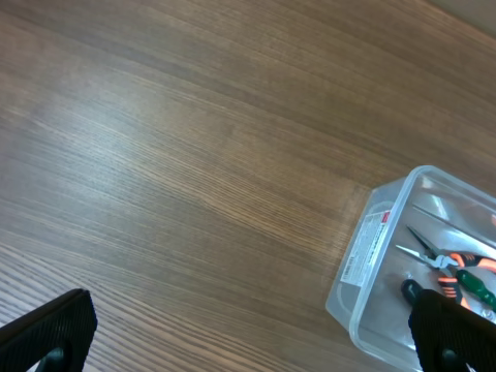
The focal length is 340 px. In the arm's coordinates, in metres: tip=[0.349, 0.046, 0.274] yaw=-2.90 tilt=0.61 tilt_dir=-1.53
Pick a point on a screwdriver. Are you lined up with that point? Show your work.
Screwdriver: pixel (472, 283)
Where the gripper would land if lowered straight down: (219, 252)
Gap right in the image ≈ 0.308 m
Gap up in the image ≈ -0.036 m
Image right, in the arm's axes = (cos(yaw), sin(yaw)) = (cos(-2.90), sin(-2.90)) = (-0.971, -0.239)
Image up, in the arm's axes = (-sin(yaw), cos(yaw)) = (0.239, -0.971)
Move = gap right · image right + gap up · image up = 0.308 · (-0.971, -0.239) + (-0.036) · (0.239, -0.971) = (-0.308, -0.039) m
Goal = tip + move = (0.349, 0.046) + (-0.308, -0.039) = (0.041, 0.007) m
Distance to move = √((-0.308)² + (-0.039)²) = 0.310 m
Lined up (within 0.02 m)? 0.310 ≥ 0.02, so no
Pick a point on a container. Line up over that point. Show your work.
Container: pixel (465, 221)
Where the gripper would land if lowered straight down: (219, 252)
Gap right in the image ≈ 0.313 m
Gap up in the image ≈ 0.040 m
Image right, in the arm's axes = (cos(yaw), sin(yaw)) = (cos(-2.90), sin(-2.90)) = (-0.971, -0.239)
Image up, in the arm's axes = (-sin(yaw), cos(yaw)) = (0.239, -0.971)
Move = gap right · image right + gap up · image up = 0.313 · (-0.971, -0.239) + 0.040 · (0.239, -0.971) = (-0.294, -0.114) m
Goal = tip + move = (0.349, 0.046) + (-0.294, -0.114) = (0.055, -0.068) m
Distance to move = √((-0.294)² + (-0.114)²) = 0.315 m
Already lined up (within 0.02 m)? 0.315 ≥ 0.02, so no
